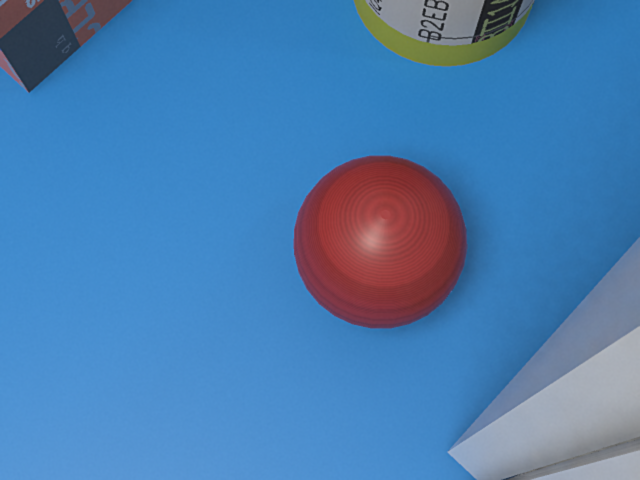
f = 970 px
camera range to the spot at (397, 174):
26.9 centimeters
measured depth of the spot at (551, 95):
32.7 centimeters
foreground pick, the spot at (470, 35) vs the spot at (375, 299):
the spot at (375, 299)
